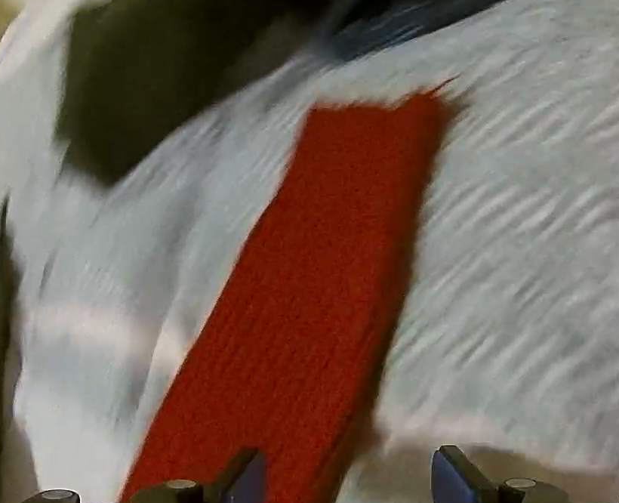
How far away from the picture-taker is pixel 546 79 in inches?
6.15

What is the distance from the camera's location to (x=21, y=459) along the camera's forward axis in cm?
36.5

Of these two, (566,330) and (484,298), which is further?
(484,298)

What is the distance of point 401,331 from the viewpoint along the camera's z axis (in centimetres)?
16.9

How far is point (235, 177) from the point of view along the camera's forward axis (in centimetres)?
25.8

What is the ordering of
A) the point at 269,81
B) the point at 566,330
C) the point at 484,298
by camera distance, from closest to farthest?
1. the point at 566,330
2. the point at 484,298
3. the point at 269,81

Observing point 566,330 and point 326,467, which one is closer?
point 566,330

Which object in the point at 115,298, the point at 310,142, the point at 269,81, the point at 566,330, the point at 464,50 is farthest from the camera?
the point at 115,298

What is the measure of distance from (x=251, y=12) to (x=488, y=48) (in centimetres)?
13.3

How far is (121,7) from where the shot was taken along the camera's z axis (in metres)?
0.30

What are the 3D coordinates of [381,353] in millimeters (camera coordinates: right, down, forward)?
(22, 31, 170)

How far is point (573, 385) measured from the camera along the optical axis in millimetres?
125

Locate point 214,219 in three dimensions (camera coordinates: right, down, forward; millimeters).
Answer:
(-44, -15, 260)

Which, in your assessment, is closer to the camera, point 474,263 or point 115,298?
point 474,263

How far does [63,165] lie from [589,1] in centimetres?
43.1

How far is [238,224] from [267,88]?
69 millimetres

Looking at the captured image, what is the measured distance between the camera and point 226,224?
0.25 metres

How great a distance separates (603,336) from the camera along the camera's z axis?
0.403ft

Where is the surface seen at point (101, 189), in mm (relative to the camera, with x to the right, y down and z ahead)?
(-136, -43, 353)

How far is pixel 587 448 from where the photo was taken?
0.12 metres

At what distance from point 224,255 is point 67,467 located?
0.20 m

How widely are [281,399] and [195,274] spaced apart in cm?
9.5

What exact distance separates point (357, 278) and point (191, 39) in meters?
0.18
